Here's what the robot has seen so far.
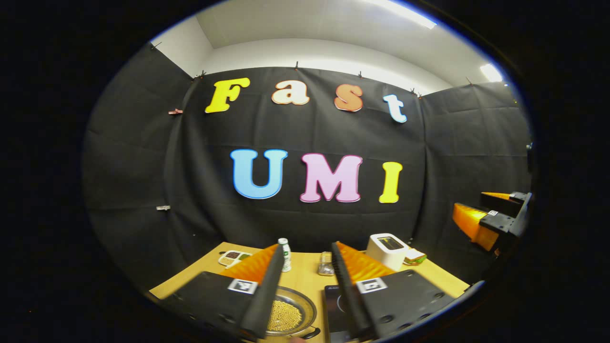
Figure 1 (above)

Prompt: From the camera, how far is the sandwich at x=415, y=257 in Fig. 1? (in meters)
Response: 0.480

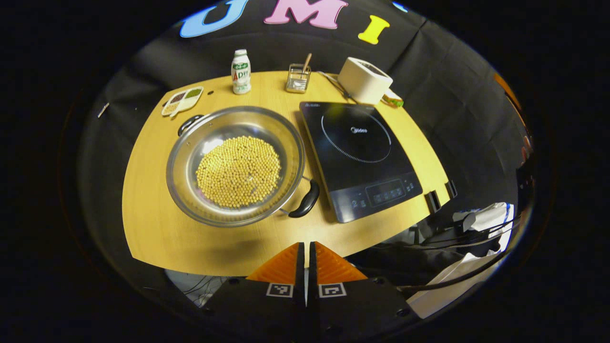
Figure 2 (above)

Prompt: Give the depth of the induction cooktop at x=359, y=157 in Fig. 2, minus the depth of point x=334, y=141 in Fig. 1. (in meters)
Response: -0.542

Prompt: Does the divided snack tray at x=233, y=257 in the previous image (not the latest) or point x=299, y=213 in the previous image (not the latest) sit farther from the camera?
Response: point x=299, y=213 in the previous image (not the latest)

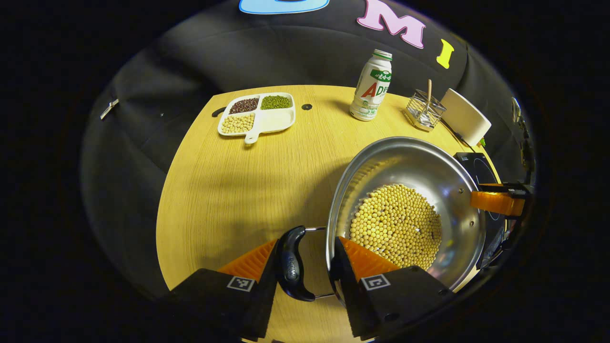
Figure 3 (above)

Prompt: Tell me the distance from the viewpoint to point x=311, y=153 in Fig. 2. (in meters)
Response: 0.364

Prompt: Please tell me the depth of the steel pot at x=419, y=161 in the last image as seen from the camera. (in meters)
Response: 0.192

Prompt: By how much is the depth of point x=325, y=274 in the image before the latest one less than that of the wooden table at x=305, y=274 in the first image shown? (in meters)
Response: 0.470

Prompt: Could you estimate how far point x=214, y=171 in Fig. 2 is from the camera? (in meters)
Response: 0.287

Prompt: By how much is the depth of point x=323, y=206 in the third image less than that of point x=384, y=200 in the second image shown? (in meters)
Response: 0.083

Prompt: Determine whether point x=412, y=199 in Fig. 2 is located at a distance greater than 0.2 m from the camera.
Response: Yes

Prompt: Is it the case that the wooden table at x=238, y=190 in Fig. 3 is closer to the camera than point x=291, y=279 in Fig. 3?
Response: No

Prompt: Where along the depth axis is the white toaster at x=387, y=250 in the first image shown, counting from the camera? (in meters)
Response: 0.488

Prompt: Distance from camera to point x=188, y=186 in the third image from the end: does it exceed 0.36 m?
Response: Yes

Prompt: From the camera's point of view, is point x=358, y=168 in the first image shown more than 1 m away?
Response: No

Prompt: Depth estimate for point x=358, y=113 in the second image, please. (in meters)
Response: 0.398

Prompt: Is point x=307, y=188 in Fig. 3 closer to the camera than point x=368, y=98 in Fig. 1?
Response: Yes

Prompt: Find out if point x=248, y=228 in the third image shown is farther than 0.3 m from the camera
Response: No

